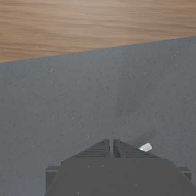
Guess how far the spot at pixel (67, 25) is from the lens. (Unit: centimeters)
17.7 cm, roughly.
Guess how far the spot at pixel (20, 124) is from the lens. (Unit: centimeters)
18.5 cm, roughly.
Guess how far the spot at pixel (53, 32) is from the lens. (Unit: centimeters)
17.7 cm, roughly.
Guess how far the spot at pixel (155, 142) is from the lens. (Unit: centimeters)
18.3 cm, roughly.
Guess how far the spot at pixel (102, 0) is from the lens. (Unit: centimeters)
17.4 cm, roughly.
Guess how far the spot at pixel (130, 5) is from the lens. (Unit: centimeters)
17.3 cm, roughly.
